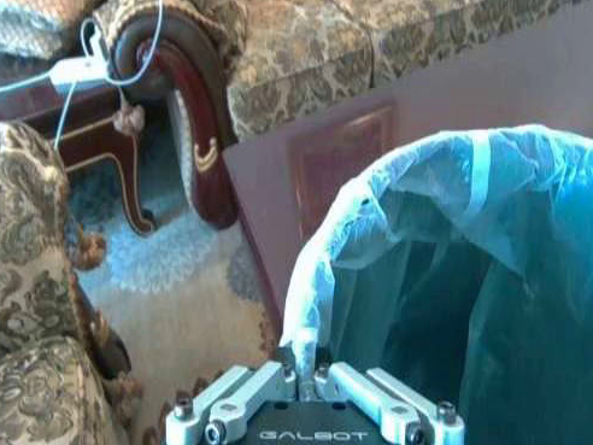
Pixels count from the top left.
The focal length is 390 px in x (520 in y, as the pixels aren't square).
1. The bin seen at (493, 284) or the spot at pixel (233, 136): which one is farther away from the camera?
spot at pixel (233, 136)
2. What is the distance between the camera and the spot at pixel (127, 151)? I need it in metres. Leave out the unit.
1.40
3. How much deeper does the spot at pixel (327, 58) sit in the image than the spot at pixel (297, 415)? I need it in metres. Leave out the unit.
1.24
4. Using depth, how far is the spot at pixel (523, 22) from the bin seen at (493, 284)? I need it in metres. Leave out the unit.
1.65
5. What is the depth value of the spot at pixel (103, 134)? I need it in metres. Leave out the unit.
1.33
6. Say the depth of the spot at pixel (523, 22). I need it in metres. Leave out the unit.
1.60
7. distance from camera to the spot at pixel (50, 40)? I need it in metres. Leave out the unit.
1.38
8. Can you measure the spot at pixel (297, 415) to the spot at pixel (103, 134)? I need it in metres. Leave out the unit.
1.39
